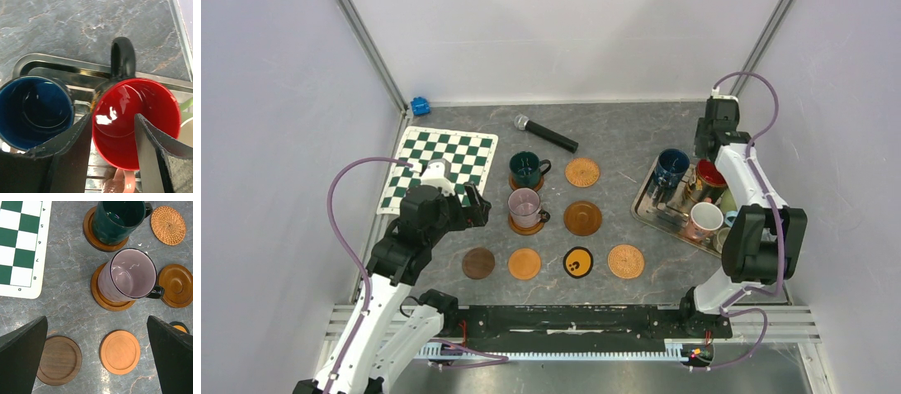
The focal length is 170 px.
- Camera distance of the dark blue mug at (31, 112)?
[A] 13.0 cm [B] 27.7 cm [C] 59.0 cm [D] 6.1 cm
- [B]
- What's the depth to the spot at pixel (137, 136)?
[A] 3.2 cm [B] 1.6 cm [C] 12.3 cm [D] 6.3 cm
- [C]
- Is the spot at pixel (79, 123) nearer than 6 cm to the camera or not?
[A] No [B] Yes
- [A]
- I'd like the distance from the camera to the spot at pixel (36, 177).
[A] 10.7 cm [B] 5.2 cm [C] 3.7 cm [D] 7.5 cm
- [B]
- I need to know: is the spot at pixel (45, 146) nearer the camera than the spot at pixel (116, 22) is?
[A] No [B] Yes
- [B]
- Estimate the distance from the camera to the spot at pixel (176, 123).
[A] 11.5 cm [B] 19.5 cm [C] 56.0 cm [D] 33.0 cm
- [B]
- Looking at this photo, what's the depth of the spot at pixel (118, 47)?
[A] 19.8 cm [B] 37.5 cm
- [A]
- How far would I have to move to get from the dark blue mug at (31, 112) to the spot at pixel (137, 136) in a straight line?
[A] 14.2 cm [B] 28.2 cm [C] 20.0 cm
- [C]
